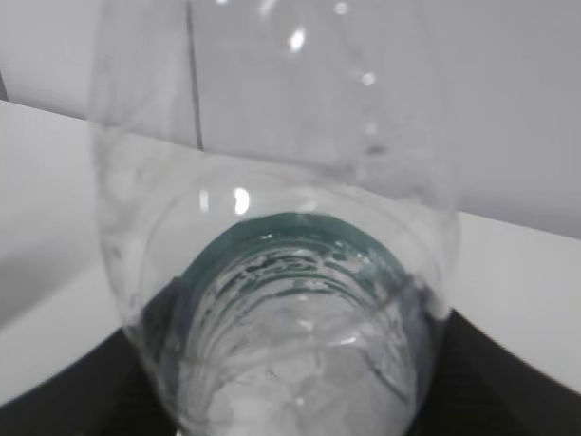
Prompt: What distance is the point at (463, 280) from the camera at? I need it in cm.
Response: 31.2 centimeters

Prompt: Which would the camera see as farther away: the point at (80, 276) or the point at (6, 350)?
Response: the point at (80, 276)

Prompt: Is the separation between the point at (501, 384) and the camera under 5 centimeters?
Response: no

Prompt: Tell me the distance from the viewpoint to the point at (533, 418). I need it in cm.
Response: 6.3 centimeters

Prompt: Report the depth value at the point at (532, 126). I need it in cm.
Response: 34.6 centimeters

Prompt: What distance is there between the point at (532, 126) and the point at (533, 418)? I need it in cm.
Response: 33.3 centimeters

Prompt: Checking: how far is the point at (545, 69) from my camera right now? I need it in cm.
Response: 31.7 centimeters

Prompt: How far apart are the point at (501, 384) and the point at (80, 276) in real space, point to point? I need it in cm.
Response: 31.6 centimeters

